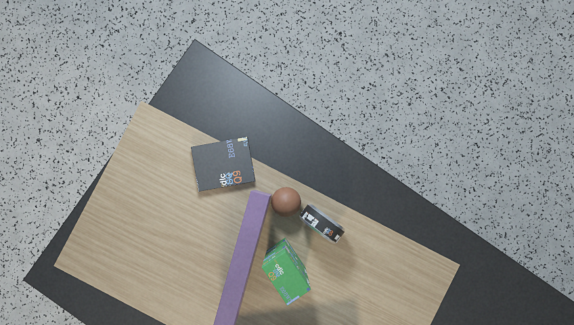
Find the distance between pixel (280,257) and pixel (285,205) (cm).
17.1
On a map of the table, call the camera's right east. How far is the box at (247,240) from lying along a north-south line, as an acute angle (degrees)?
11
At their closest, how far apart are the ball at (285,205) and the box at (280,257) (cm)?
4.1
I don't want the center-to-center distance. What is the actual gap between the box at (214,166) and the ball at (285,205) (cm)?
4.3
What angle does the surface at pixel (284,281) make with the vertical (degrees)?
90
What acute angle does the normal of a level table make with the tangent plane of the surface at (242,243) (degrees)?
90
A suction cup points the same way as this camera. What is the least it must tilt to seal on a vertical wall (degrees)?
88
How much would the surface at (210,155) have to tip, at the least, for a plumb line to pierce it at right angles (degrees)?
0
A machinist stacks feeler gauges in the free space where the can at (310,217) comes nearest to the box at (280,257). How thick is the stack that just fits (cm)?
4.7
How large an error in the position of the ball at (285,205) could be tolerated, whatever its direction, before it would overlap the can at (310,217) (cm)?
0.7
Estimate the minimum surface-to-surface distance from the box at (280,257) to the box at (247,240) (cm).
1.9
